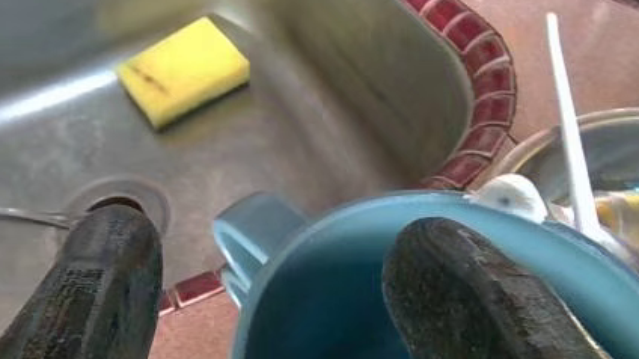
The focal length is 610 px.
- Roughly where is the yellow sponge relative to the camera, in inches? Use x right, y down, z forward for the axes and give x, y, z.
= (-1.2, -4.0, 19.5)
